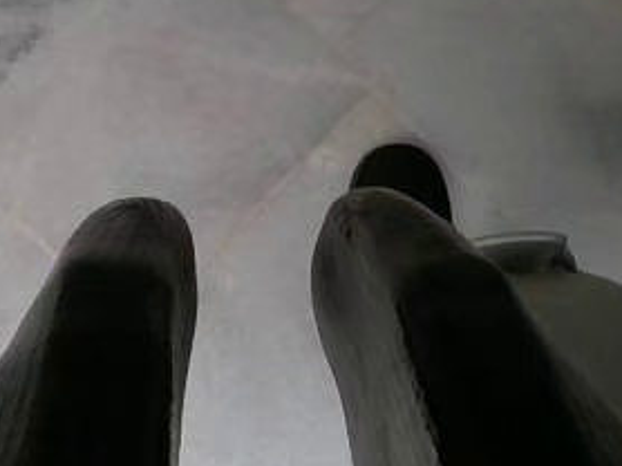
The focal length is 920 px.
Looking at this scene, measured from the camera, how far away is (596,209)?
671mm

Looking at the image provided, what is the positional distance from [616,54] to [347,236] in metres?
0.624

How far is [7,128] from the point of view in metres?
0.661

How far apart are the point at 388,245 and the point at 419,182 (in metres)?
0.581

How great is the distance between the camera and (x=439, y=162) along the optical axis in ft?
2.187

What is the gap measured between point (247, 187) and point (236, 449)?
190 mm

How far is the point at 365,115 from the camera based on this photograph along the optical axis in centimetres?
66.4

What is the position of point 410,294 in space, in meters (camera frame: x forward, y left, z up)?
(0.074, -0.008, -0.005)

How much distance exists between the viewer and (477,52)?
66.2 centimetres

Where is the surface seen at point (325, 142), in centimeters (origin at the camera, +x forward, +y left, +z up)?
(66.4, -0.9, 6.6)

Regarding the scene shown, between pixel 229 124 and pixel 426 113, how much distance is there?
141 millimetres

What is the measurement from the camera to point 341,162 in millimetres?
665

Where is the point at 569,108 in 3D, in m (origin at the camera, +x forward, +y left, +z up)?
(0.666, -0.179, 0.088)

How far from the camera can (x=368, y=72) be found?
2.170 feet

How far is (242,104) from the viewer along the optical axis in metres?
0.662

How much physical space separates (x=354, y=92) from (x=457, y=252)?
1.937ft

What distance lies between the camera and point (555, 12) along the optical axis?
0.661 m
